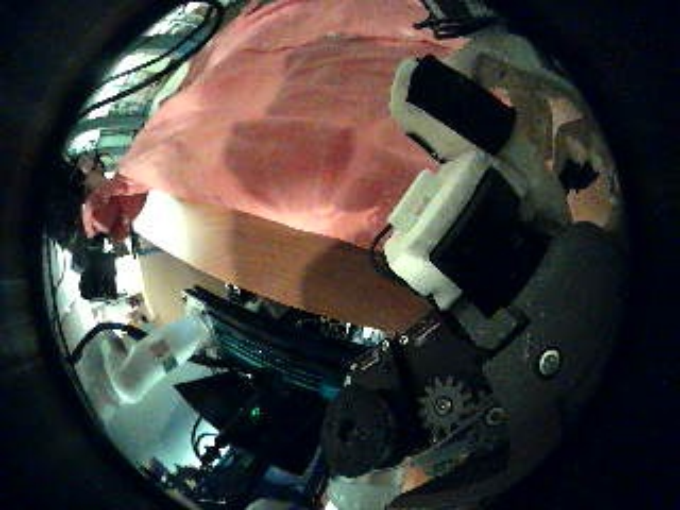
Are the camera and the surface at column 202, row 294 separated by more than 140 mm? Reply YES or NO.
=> YES.
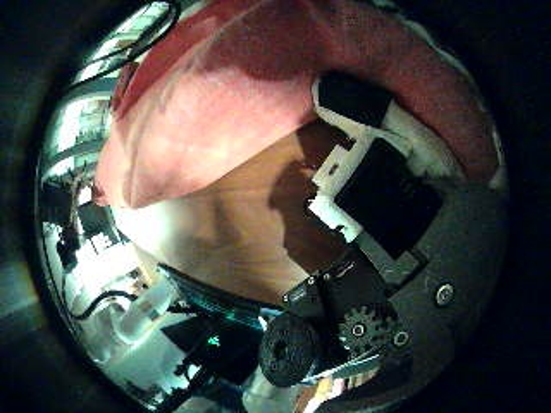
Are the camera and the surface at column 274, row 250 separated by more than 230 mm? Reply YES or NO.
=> NO.
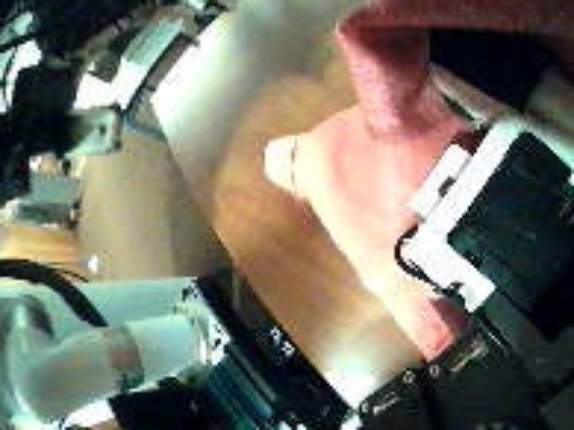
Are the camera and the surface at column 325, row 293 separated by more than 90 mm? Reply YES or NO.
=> YES.
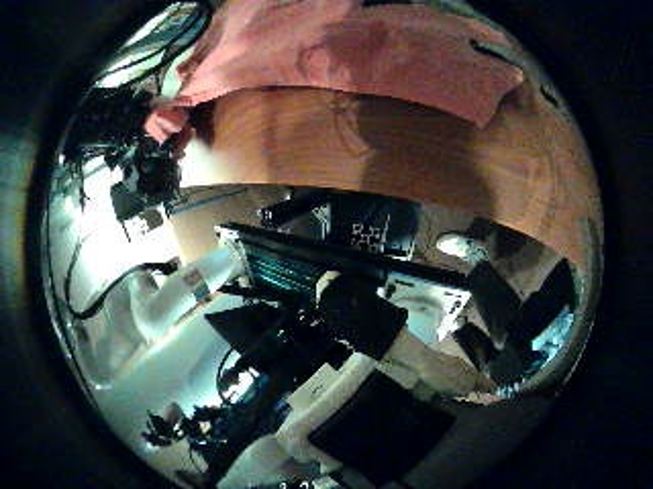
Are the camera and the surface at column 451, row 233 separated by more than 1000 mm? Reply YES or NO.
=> NO.
